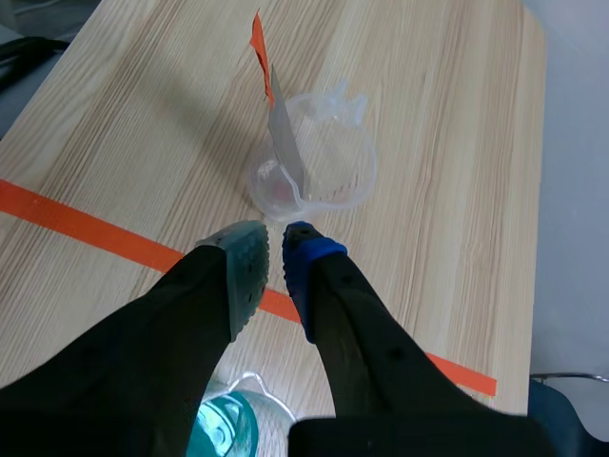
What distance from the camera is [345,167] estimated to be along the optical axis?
39.6 centimetres

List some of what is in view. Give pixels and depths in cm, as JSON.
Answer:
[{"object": "blue cup", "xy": [224, 434], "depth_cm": 27.5}, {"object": "spatula cup", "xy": [320, 176], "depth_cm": 37.7}]

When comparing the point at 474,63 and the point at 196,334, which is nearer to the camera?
the point at 196,334

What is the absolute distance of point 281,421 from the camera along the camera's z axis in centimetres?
31.0

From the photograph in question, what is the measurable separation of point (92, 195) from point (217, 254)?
0.23 m

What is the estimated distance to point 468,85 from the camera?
0.53 metres

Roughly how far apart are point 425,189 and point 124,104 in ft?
1.09

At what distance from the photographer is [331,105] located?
1.332 ft

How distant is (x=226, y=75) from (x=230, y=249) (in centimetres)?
30.0

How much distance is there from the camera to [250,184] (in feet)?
1.10

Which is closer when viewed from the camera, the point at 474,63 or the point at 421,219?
the point at 421,219

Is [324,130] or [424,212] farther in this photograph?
[424,212]

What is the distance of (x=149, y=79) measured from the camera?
317mm

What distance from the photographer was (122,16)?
31.7 centimetres

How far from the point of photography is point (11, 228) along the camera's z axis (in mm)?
251

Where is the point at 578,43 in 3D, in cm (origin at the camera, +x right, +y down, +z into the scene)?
(47.5, -32.5, 65.3)

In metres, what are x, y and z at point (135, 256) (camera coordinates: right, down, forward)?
(-0.134, 0.023, 0.284)

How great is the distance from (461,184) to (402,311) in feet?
0.65
